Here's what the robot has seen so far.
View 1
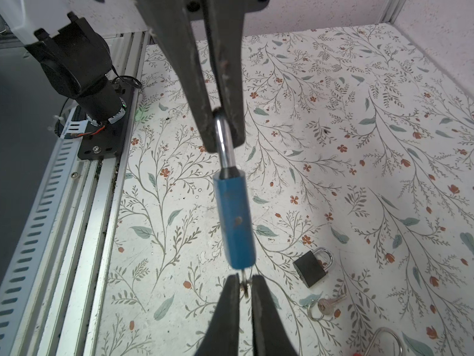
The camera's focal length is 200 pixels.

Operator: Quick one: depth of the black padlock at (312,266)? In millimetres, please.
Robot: 250 millimeters
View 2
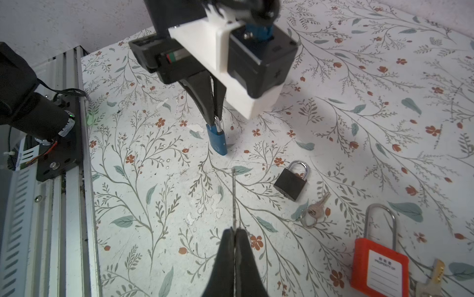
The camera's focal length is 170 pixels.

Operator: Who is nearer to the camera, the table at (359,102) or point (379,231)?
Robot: Point (379,231)
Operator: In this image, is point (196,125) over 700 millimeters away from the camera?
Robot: No
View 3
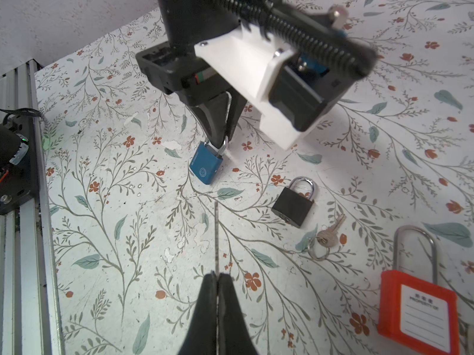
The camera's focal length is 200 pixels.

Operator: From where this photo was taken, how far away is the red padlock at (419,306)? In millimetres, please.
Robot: 161 millimeters
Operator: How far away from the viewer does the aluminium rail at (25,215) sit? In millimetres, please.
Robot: 247 millimeters
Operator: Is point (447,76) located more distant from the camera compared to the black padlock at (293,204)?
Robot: Yes
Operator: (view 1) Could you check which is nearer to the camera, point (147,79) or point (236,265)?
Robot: Point (236,265)
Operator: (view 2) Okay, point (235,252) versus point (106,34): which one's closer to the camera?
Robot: Point (235,252)
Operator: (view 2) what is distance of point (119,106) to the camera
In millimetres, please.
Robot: 346 millimeters
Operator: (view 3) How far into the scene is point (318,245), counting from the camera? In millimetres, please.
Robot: 202 millimeters
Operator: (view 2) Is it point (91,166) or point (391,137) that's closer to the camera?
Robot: Point (391,137)
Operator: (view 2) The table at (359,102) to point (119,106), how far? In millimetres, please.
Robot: 453 millimeters
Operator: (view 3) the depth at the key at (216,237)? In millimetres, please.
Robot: 214 millimeters
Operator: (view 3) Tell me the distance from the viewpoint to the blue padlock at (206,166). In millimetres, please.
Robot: 231 millimeters
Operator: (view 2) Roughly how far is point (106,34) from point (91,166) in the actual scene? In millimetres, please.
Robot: 439 millimeters
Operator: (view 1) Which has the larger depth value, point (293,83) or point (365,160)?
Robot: Point (293,83)
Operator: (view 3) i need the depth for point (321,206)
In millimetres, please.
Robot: 219 millimeters
